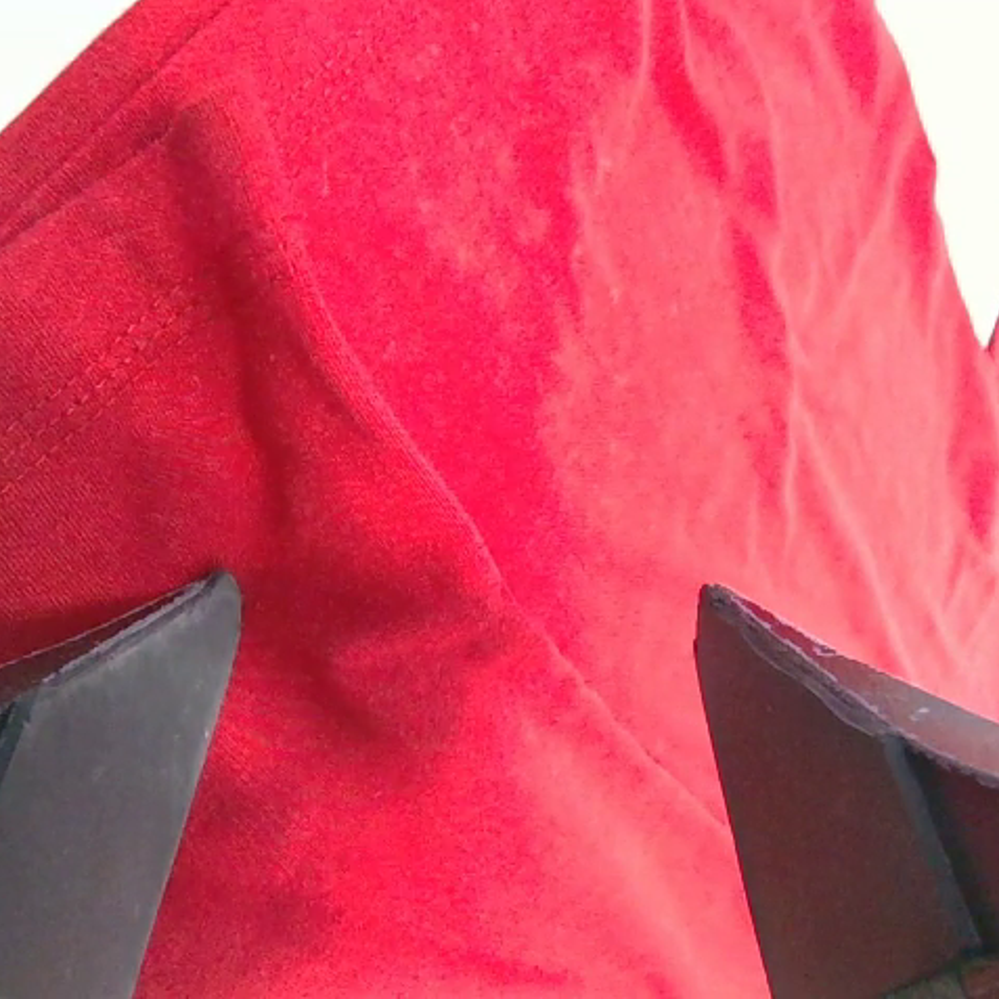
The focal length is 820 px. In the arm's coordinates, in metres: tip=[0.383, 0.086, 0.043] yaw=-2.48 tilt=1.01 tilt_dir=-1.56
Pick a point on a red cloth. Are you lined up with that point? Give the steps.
Red cloth: at (489, 319)
Spot straight below the gripper: (391, 580)
Error right in the image ≈ 0.031 m
Error up in the image ≈ 0.053 m
Image right, in the arm's axes = (cos(yaw), sin(yaw)) = (cos(-2.48), sin(-2.48)) = (-0.789, -0.614)
Image up, in the arm's axes = (-sin(yaw), cos(yaw)) = (0.614, -0.789)
Move = error right × image right + error up × image up = 0.031 × (-0.789, -0.614) + 0.053 × (0.614, -0.789) = (0.008, -0.061) m
New position = tip + move = (0.383, 0.086) + (0.008, -0.061) = (0.391, 0.025) m
Length of the move = √(0.008² + (-0.061)²) = 0.062 m
Lined up (within 0.02 m)? 0.062 ≥ 0.02, so no
